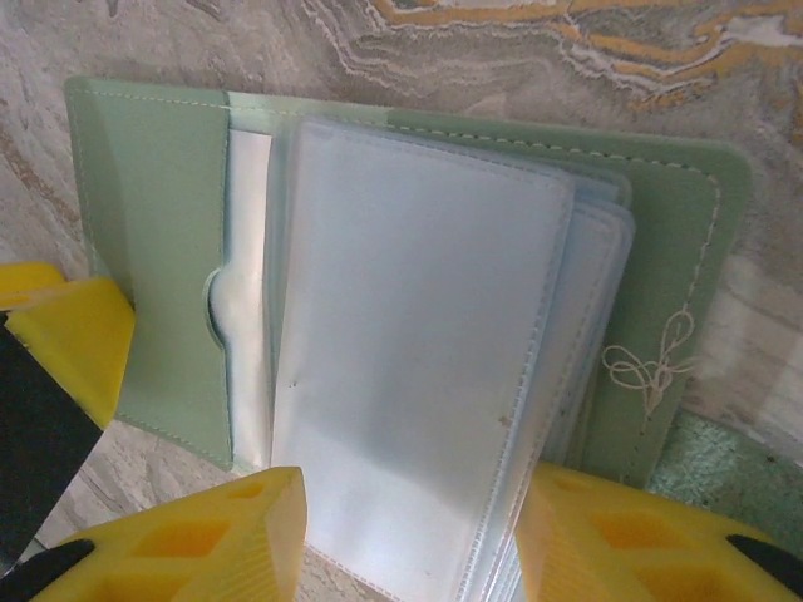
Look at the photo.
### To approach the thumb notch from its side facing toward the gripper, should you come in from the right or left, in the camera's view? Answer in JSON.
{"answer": "right"}

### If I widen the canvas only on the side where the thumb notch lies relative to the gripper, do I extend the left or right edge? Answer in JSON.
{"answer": "left"}

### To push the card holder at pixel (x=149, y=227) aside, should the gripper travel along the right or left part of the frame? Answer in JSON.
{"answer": "left"}

